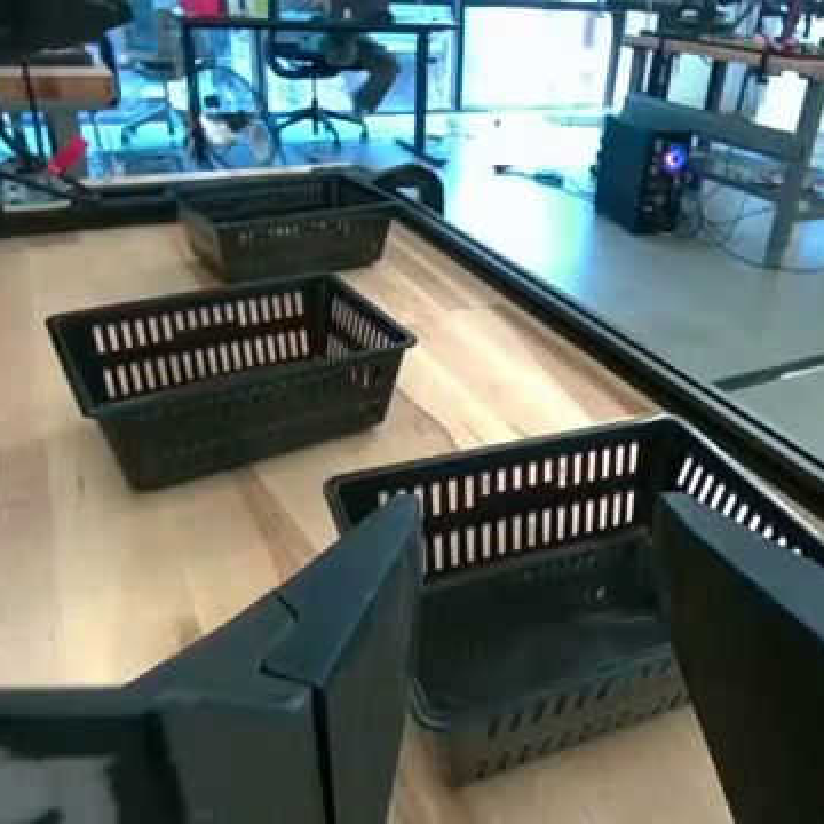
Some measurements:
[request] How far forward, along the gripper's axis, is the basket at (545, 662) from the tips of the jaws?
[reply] 4.9 inches
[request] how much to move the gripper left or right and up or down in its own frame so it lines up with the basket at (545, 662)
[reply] right 0.5 inches, down 4.9 inches
